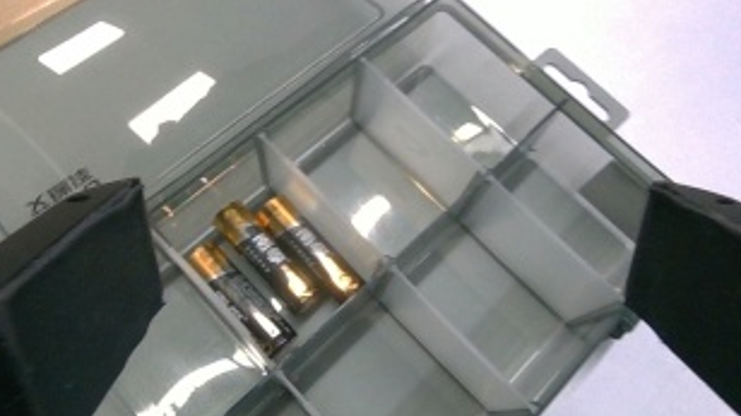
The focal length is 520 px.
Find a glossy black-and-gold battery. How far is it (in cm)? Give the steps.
Pixel: (289, 280)
Edge pixels: (221, 211), (314, 305)
Span in the image = √((314 - 221)² + (305 - 211)²) = 132 px
Physical span ≈ 5.0 cm
Depth = focal length · physical span / span in the image = 520 · 5.0 / 132 = 19.7 cm
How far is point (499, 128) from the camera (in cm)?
23.3
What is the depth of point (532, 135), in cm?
19.8
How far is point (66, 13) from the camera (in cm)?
23.3
